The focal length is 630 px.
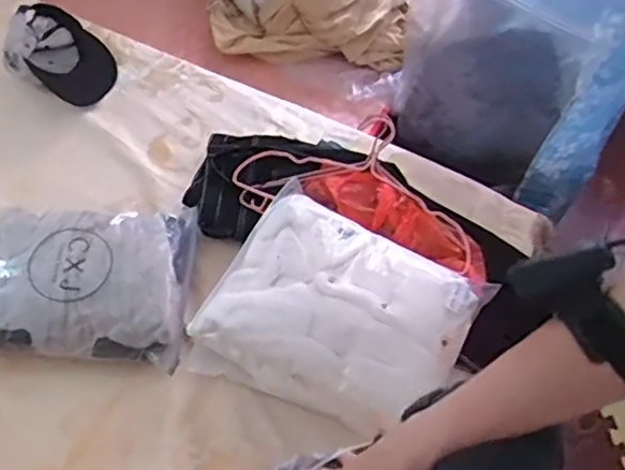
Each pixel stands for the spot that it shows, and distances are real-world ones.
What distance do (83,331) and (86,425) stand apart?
147 millimetres

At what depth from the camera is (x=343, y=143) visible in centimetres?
129.7

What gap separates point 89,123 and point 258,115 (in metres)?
0.354

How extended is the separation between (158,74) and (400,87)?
56.9 centimetres

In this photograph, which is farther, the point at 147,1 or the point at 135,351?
the point at 147,1

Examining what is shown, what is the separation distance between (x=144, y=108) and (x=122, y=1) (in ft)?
1.762

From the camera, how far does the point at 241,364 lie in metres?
1.017

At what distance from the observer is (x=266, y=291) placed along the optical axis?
0.942m

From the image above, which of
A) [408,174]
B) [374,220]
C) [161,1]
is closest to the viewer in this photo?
[374,220]

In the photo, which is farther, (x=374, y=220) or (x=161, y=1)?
(x=161, y=1)

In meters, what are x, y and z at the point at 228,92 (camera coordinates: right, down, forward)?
(-0.182, -0.309, 1.360)

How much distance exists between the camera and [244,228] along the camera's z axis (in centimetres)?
112.7

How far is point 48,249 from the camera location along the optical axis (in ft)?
3.288

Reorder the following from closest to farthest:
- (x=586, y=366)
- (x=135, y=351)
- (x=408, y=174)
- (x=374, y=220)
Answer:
(x=586, y=366) < (x=135, y=351) < (x=374, y=220) < (x=408, y=174)

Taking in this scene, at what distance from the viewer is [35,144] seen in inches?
49.60

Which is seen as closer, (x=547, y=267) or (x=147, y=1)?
(x=547, y=267)

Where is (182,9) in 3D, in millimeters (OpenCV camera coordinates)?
(-346, -601, 1656)

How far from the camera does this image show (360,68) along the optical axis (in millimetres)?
1573

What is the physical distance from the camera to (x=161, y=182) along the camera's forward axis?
3.973ft

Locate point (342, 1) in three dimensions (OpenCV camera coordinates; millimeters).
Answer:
(70, -556, 1509)

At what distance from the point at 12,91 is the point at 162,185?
0.402 meters

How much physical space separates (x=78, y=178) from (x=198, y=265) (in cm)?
33.4

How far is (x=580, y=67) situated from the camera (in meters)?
1.178
